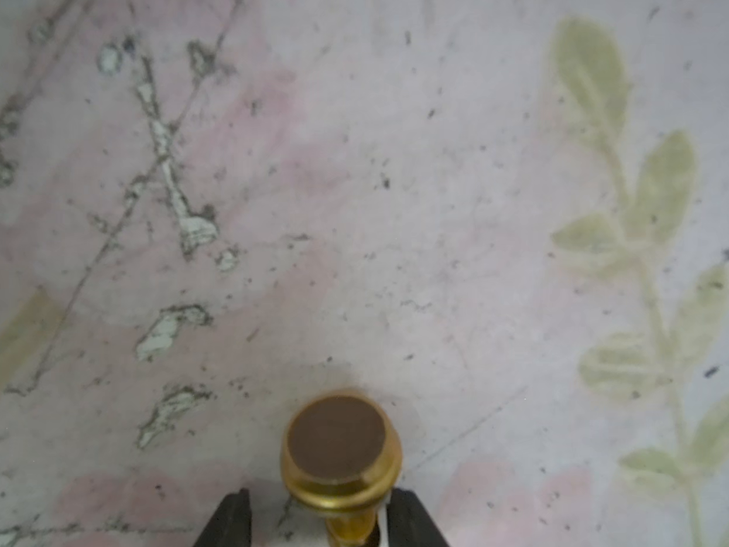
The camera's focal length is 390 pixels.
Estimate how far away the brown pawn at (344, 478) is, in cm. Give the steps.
True size ~ 2.2 cm
Edge pixels: (306, 506), (399, 440)
Size in the image = sqrt((399 - 306)**2 + (506 - 440)**2) = 114 px
Distance = focal length * true size / size in the image = 390 * 2.2 / 114 = 7.5 cm
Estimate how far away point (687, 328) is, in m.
0.10
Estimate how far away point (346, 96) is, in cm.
7.8
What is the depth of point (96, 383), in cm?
8.9
